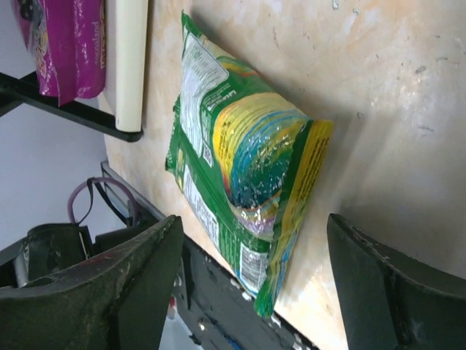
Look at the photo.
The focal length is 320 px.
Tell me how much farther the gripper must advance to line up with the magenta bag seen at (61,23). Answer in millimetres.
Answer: 220mm
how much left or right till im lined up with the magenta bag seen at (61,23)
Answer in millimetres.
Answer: left 185mm
